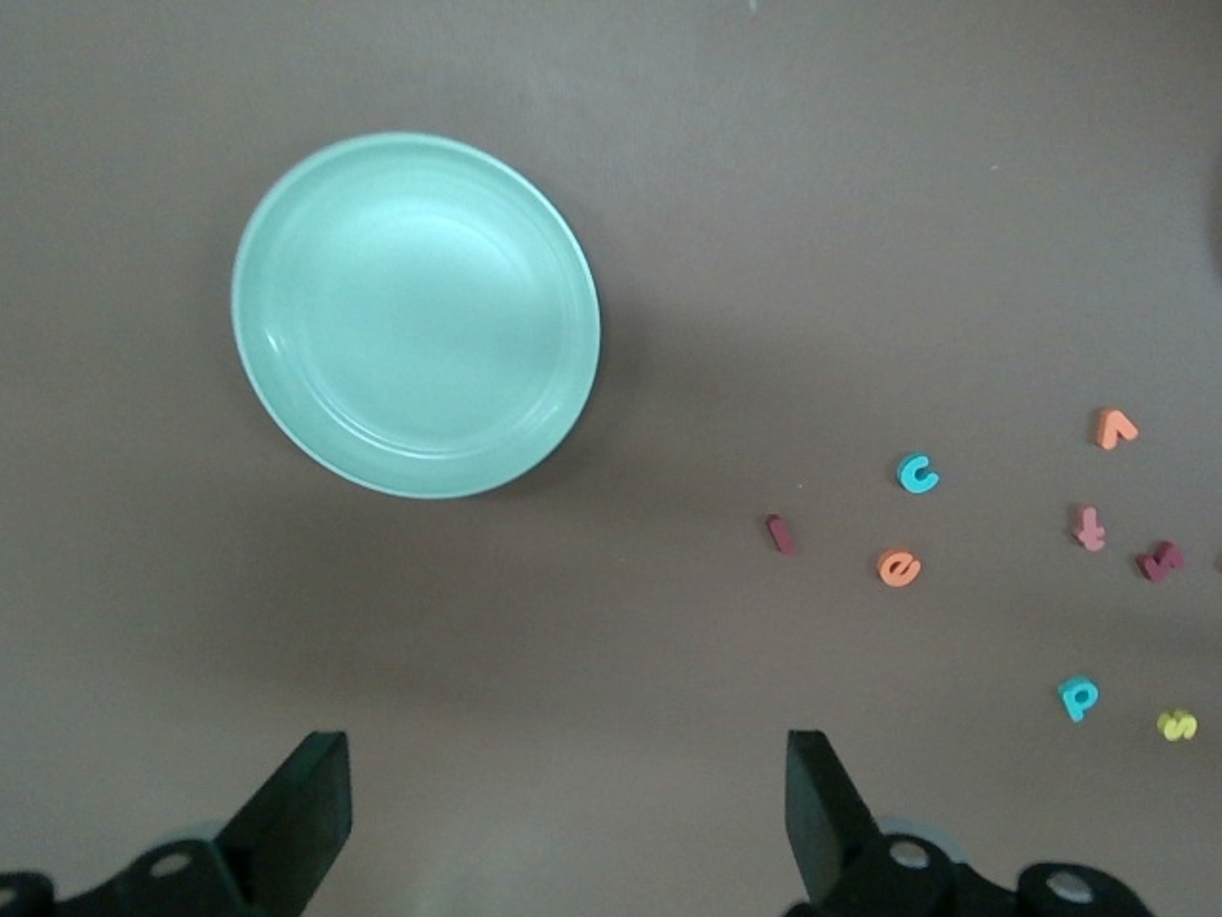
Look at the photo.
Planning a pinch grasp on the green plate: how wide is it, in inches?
about 7.8 inches
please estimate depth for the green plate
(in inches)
about 16.4 inches
